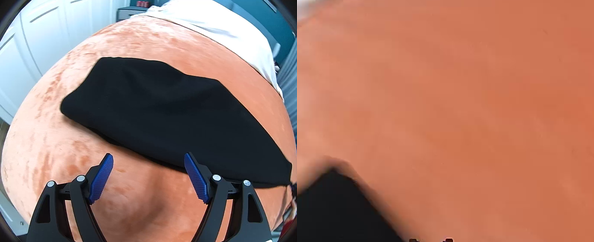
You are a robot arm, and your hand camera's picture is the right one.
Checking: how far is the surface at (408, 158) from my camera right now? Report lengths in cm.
20.7 cm.
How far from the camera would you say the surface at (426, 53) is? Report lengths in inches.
13.0 in.
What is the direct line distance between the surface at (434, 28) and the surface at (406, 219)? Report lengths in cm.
29.9 cm.
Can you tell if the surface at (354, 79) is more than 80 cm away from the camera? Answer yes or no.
No.
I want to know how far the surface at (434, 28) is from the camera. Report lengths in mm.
387 mm.
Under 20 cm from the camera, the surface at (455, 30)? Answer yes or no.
No.
